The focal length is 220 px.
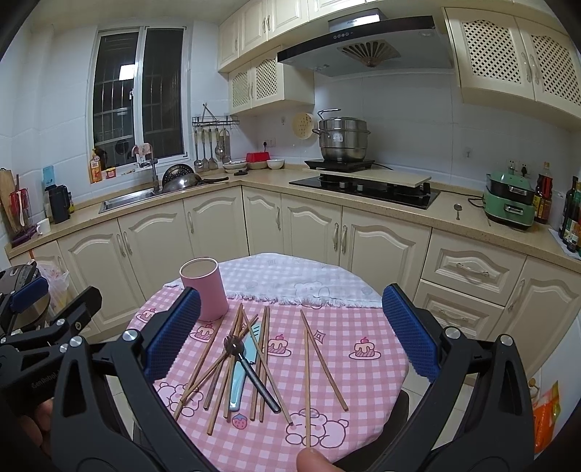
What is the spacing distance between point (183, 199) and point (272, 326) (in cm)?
109.9

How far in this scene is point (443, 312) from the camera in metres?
0.712

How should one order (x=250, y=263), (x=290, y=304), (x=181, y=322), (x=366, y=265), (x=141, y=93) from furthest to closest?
(x=141, y=93)
(x=366, y=265)
(x=250, y=263)
(x=290, y=304)
(x=181, y=322)

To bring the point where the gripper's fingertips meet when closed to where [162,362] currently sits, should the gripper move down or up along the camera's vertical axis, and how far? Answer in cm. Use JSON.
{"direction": "down", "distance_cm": 1.7}

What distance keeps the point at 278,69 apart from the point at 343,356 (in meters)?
1.618

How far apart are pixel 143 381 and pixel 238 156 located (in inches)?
85.89

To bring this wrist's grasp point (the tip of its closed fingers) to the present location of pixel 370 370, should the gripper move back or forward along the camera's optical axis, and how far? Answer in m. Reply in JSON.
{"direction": "forward", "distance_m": 0.156}

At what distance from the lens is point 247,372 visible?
11.37 inches

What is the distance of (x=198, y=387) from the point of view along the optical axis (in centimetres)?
25.8

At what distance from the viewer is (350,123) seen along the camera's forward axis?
1.078 m

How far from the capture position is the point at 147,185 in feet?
4.869

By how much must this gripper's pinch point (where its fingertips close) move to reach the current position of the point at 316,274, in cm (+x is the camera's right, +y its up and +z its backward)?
(6.0, -9.2, -43.0)

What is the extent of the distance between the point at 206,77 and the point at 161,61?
482 mm

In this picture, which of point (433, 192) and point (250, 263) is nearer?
point (250, 263)

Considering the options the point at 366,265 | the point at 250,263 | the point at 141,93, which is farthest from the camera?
the point at 141,93

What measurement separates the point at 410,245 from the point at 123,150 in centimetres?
202.1

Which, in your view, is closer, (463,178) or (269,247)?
(463,178)

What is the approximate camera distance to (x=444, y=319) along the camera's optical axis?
0.715 m

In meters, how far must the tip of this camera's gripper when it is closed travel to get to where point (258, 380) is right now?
0.253

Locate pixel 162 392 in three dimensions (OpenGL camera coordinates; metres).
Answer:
(-0.205, -0.268, -0.233)

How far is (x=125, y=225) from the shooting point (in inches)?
39.53

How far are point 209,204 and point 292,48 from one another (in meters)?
1.073

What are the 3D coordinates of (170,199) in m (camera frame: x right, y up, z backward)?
(-0.718, 0.139, -1.183)

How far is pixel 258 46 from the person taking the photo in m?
1.206

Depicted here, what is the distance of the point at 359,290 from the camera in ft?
1.595

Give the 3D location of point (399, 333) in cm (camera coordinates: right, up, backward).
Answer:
(5.0, -5.1, -8.6)

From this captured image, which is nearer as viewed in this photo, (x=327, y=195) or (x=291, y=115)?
(x=327, y=195)
